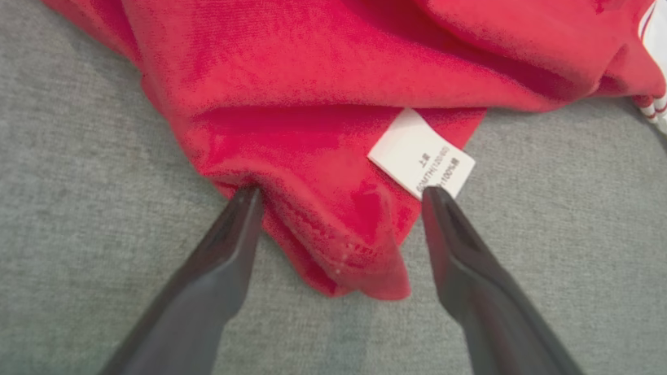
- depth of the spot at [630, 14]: 201 mm
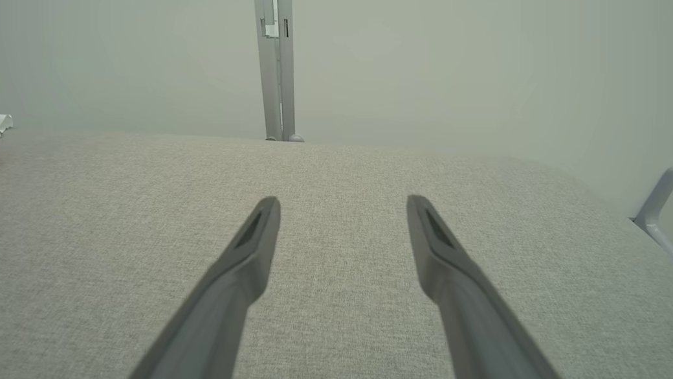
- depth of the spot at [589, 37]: 611 mm
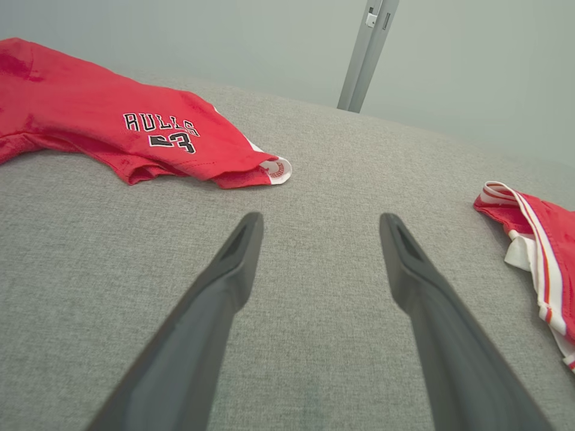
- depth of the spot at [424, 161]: 348 mm
